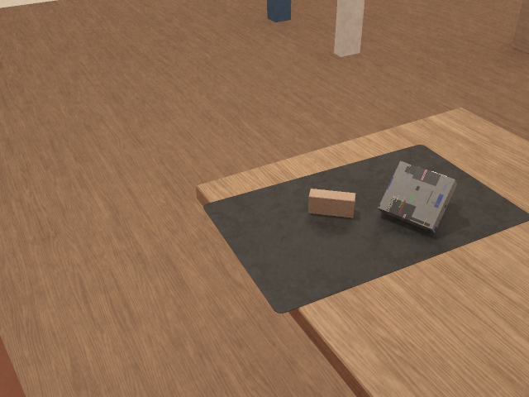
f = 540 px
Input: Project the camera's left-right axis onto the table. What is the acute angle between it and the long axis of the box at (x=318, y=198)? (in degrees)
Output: 11 deg
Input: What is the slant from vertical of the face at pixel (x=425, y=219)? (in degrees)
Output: 47 deg
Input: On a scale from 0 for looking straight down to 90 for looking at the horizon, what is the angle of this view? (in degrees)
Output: 56 deg
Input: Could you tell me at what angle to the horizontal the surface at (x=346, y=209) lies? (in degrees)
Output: 90 deg
